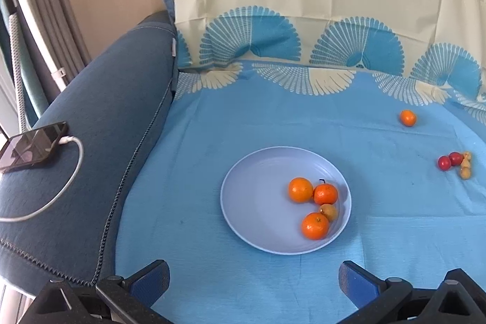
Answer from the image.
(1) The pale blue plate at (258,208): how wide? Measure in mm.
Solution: approximately 194 mm
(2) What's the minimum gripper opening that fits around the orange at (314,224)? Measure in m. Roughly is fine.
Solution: approximately 0.04 m
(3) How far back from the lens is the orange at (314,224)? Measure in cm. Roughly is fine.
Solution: approximately 34 cm
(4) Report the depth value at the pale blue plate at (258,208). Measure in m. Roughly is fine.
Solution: approximately 0.39 m
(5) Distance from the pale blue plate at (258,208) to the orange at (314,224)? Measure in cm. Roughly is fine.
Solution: approximately 9 cm
